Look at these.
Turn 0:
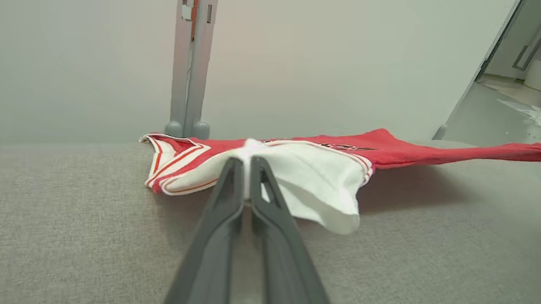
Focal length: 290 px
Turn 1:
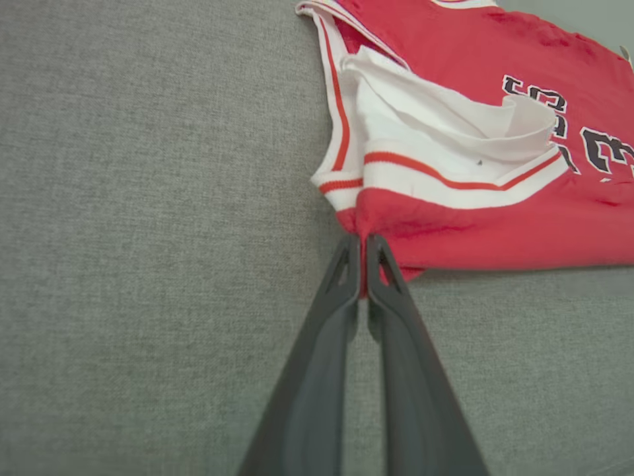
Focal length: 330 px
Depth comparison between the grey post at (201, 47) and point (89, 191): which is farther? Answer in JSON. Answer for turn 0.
{"value": "grey post at (201, 47)"}
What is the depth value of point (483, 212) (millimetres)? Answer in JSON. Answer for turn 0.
{"value_mm": 378}
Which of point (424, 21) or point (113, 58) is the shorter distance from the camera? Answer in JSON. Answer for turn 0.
{"value": "point (113, 58)"}
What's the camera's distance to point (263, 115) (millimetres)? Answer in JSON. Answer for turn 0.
{"value_mm": 758}
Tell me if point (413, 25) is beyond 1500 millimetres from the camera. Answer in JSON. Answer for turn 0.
{"value": false}
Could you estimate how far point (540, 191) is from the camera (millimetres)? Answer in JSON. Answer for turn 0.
{"value_mm": 498}
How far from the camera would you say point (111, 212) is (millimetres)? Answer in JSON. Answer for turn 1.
{"value_mm": 136}
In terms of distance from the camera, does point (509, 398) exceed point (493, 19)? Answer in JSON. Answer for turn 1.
{"value": false}
